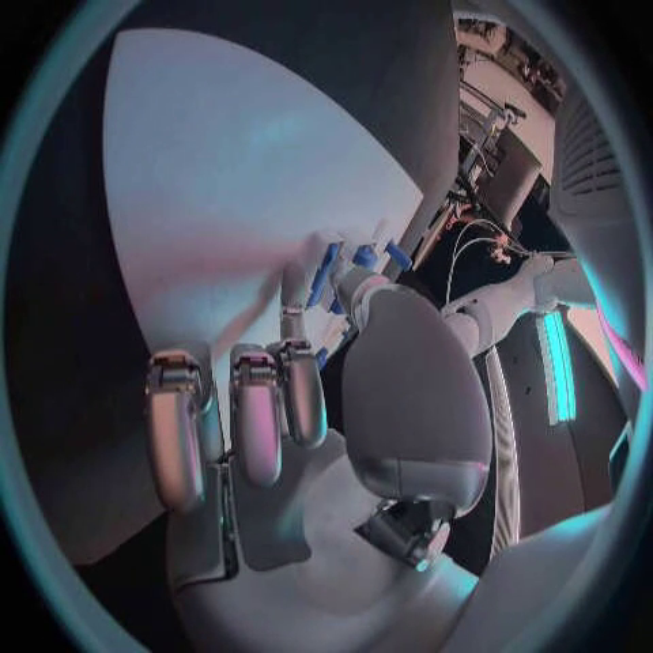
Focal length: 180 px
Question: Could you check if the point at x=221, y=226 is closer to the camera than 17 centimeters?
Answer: Yep

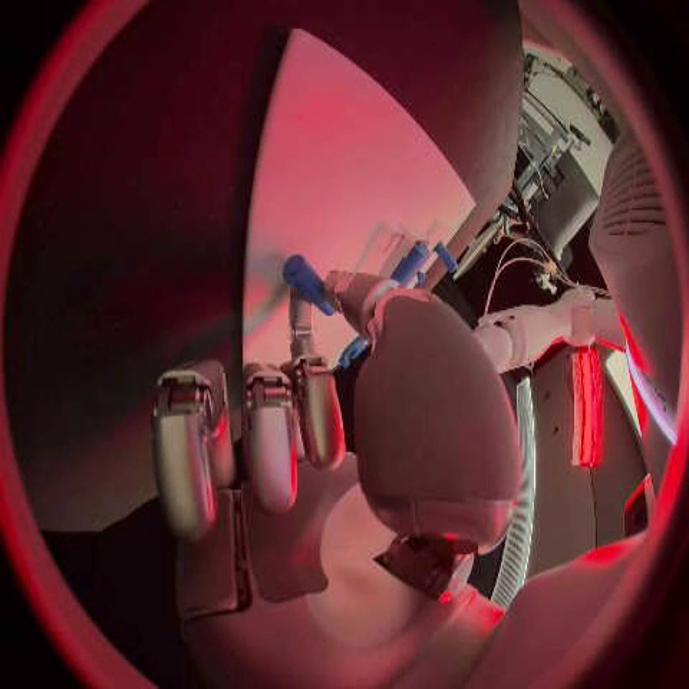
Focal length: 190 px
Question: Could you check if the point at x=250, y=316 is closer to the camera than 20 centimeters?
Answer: Yep

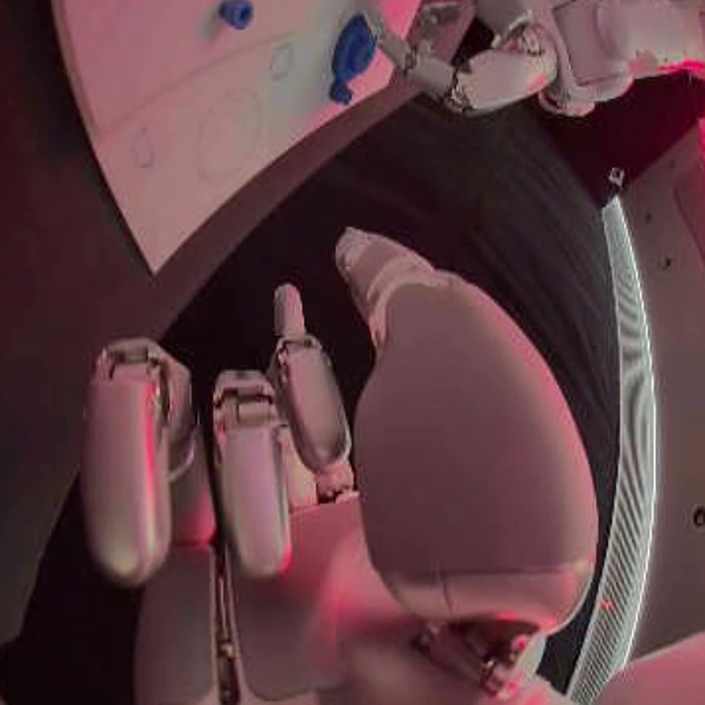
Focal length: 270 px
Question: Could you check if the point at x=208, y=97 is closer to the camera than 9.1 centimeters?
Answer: Nope

